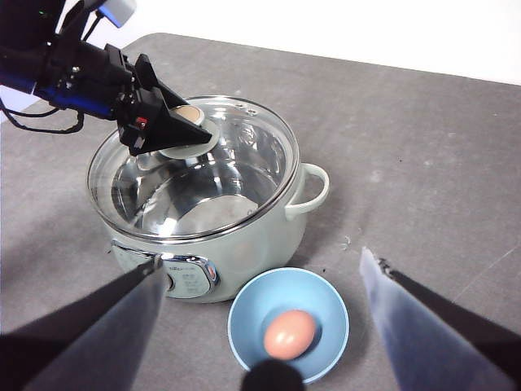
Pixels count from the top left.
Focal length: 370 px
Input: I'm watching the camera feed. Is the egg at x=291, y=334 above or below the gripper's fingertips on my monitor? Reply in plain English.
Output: The egg at x=291, y=334 appears below the gripper's fingertips in the shot.
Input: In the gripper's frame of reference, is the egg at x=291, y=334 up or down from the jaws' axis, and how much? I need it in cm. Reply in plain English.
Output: The up/down offset of the egg at x=291, y=334 from the tool axis, in the gripper frame, is 19.5 cm down.
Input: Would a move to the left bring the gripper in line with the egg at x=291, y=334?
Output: No
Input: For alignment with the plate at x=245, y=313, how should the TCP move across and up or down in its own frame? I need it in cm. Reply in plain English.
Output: Aligning the claw with the plate at x=245, y=313 in the gripper frame takes 2.3 cm to the left and 19.1 cm down.
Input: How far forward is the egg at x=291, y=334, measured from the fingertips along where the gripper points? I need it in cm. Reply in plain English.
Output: Measured along the approach axis, the fingertips are short of the egg at x=291, y=334 by 18.2 cm.
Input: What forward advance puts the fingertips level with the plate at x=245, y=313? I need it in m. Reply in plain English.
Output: Projected onto the approach axis, the distance from the fingertips to the plate at x=245, y=313 comes to 0.208 m.
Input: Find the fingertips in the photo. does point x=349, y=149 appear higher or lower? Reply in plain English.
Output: In the photo, point x=349, y=149 appears higher than the fingertips.
